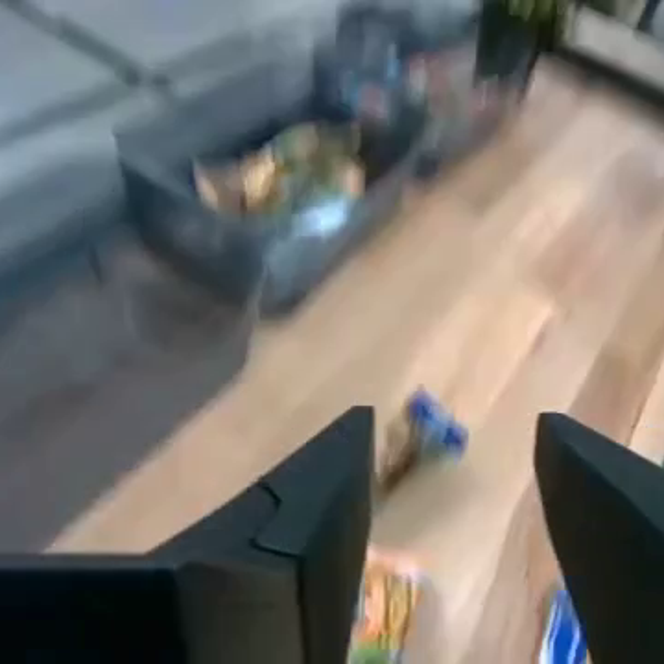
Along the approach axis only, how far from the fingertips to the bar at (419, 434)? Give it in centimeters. Still 21.0 cm.
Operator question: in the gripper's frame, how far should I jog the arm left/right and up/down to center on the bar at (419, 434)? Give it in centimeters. The gripper should go 0.8 cm left and 11.6 cm down.
